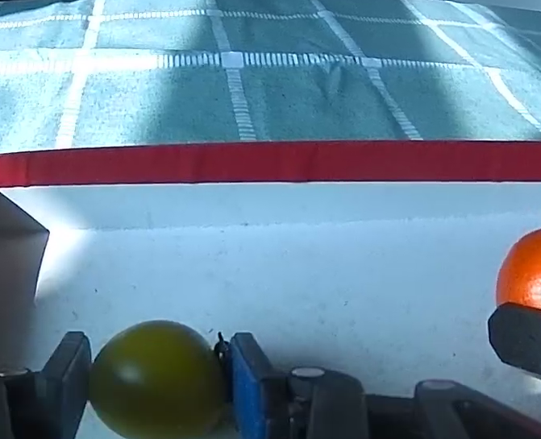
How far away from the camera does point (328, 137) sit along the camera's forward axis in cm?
30.7

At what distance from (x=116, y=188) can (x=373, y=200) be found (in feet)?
0.34

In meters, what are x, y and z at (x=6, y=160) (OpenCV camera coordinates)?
(-0.097, -0.022, 0.207)

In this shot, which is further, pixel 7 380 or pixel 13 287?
pixel 13 287

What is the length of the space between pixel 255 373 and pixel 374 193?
14.0 cm

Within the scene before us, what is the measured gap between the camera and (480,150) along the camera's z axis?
0.24 m

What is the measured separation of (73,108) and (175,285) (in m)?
0.15

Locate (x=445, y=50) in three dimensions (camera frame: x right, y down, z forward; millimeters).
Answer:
(133, -123, 424)

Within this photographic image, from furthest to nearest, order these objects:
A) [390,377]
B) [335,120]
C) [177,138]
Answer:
[335,120], [177,138], [390,377]

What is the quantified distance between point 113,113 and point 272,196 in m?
0.12

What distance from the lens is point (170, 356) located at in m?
0.14

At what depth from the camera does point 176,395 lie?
0.442ft

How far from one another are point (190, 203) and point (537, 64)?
12.93 inches

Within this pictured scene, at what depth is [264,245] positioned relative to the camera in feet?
0.75

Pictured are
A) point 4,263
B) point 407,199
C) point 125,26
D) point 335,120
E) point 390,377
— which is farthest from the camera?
point 125,26

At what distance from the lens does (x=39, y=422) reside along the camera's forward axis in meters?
0.10

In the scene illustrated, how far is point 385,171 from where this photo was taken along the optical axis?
239 millimetres

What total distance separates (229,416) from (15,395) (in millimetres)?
82

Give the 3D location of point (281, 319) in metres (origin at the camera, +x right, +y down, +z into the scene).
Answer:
(0.004, 0.033, 0.201)

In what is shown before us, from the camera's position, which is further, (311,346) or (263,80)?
(263,80)

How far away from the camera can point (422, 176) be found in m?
0.24

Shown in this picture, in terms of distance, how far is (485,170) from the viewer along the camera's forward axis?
248mm
